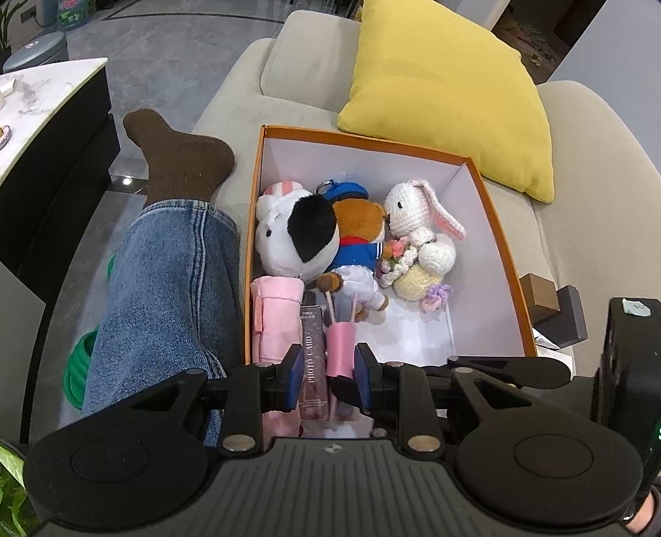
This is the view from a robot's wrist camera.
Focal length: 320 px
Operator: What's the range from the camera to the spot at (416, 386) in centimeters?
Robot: approximately 8.4cm
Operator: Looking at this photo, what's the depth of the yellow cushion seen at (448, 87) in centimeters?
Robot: approximately 41.5cm
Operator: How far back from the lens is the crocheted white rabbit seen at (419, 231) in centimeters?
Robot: approximately 28.3cm
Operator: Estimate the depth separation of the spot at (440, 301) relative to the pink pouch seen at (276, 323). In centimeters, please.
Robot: approximately 9.8cm
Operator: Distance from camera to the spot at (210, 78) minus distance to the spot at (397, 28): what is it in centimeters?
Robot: approximately 69.9cm
